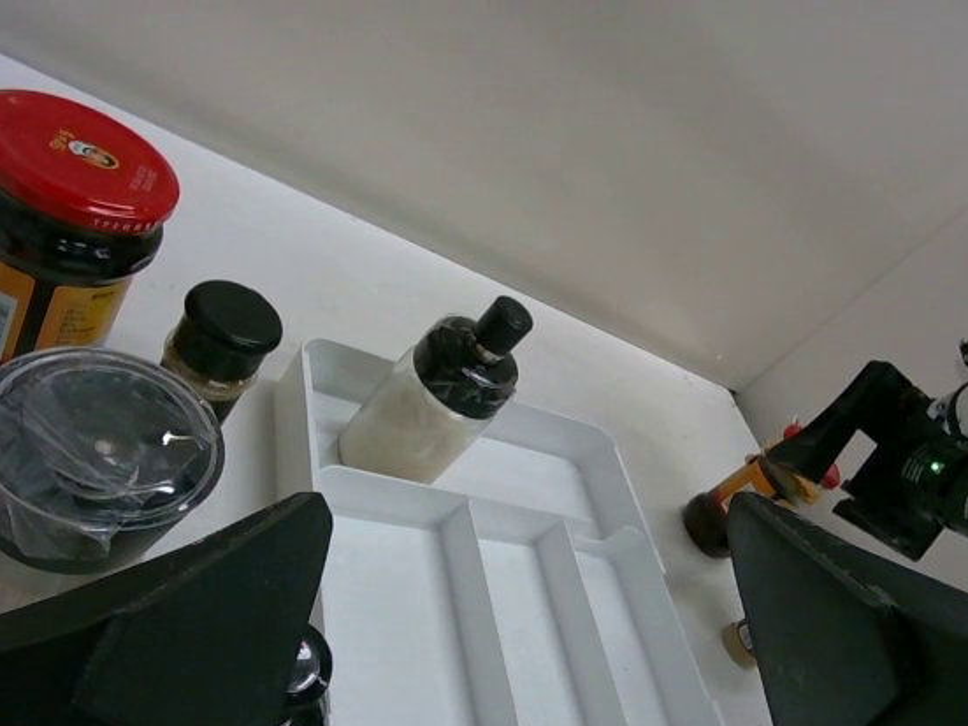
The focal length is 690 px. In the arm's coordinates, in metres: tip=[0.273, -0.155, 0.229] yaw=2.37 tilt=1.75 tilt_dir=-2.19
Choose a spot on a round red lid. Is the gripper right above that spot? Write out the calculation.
Round red lid: pixel (71, 162)
Going straight down, the gripper lands at: (307, 710)
Offset right in the image ≈ -0.149 m
Offset up in the image ≈ 0.139 m
Image right, in the arm's axes = (cos(yaw), sin(yaw)) = (cos(2.37), sin(2.37)) = (-0.717, 0.697)
Image up, in the arm's axes = (-sin(yaw), cos(yaw)) = (-0.697, -0.717)
Move = offset right · image right + offset up · image up = -0.149 · (-0.717, 0.697) + 0.139 · (-0.697, -0.717) = (0.010, -0.204) m
New position = tip + move = (0.273, -0.155) + (0.010, -0.204) = (0.283, -0.359) m
Distance to move = √(0.010² + (-0.204)²) = 0.204 m
Lined up (within 0.02 m)? 0.204 ≥ 0.02, so no
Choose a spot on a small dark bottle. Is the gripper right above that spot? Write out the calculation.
Small dark bottle: pixel (231, 329)
Going straight down, the gripper lands at: (307, 710)
Offset right in the image ≈ -0.078 m
Offset up in the image ≈ 0.140 m
Image right, in the arm's axes = (cos(yaw), sin(yaw)) = (cos(2.37), sin(2.37)) = (-0.717, 0.697)
Image up, in the arm's axes = (-sin(yaw), cos(yaw)) = (-0.697, -0.717)
Move = offset right · image right + offset up · image up = -0.078 · (-0.717, 0.697) + 0.140 · (-0.697, -0.717) = (-0.042, -0.155) m
New position = tip + move = (0.273, -0.155) + (-0.042, -0.155) = (0.231, -0.310) m
Distance to move = √((-0.042)² + (-0.155)²) = 0.161 m
Lined up (within 0.02 m)? 0.161 ≥ 0.02, so no
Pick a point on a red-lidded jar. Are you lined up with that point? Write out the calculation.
Red-lidded jar: pixel (86, 192)
Going straight down, the gripper lands at: (307, 710)
Offset right in the image ≈ -0.139 m
Offset up in the image ≈ 0.129 m
Image right, in the arm's axes = (cos(yaw), sin(yaw)) = (cos(2.37), sin(2.37)) = (-0.717, 0.697)
Image up, in the arm's axes = (-sin(yaw), cos(yaw)) = (-0.697, -0.717)
Move = offset right · image right + offset up · image up = -0.139 · (-0.717, 0.697) + 0.129 · (-0.697, -0.717) = (0.010, -0.189) m
New position = tip + move = (0.273, -0.155) + (0.010, -0.189) = (0.283, -0.344) m
Distance to move = √(0.010² + (-0.189)²) = 0.189 m
Lined up (within 0.02 m)? 0.189 ≥ 0.02, so no
